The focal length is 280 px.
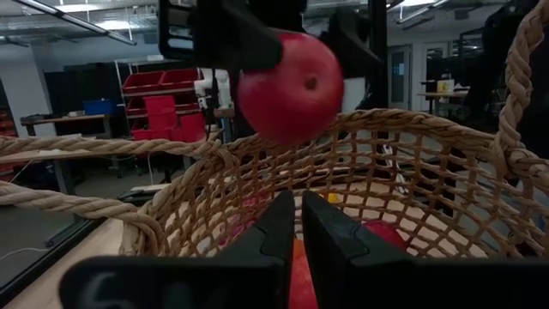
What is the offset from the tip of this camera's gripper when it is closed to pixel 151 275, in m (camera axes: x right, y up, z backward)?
(-0.025, 0.004, 0.076)

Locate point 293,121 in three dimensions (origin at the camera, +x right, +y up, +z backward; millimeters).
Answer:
(9, 18, -141)

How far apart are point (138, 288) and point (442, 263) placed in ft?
0.125

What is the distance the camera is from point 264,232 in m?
0.070

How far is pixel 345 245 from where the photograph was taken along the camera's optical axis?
6.5cm

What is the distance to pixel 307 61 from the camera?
137 millimetres

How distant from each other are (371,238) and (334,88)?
0.091 metres

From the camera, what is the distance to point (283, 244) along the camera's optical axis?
0.214 ft

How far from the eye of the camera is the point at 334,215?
0.082 metres

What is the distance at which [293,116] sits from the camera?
0.458ft

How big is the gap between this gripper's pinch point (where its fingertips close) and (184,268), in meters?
0.078

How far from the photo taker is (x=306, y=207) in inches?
3.71

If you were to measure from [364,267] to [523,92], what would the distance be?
6.01 inches

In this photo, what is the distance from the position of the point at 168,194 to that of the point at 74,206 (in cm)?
4.1

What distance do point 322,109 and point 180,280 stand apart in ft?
0.389

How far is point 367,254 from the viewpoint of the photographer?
0.060 metres

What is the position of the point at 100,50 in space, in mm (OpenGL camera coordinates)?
(-2965, 1791, -4635)

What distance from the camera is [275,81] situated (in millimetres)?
136

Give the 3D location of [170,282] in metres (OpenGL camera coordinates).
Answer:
(-0.013, -0.015, -0.034)

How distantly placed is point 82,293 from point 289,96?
11.7cm
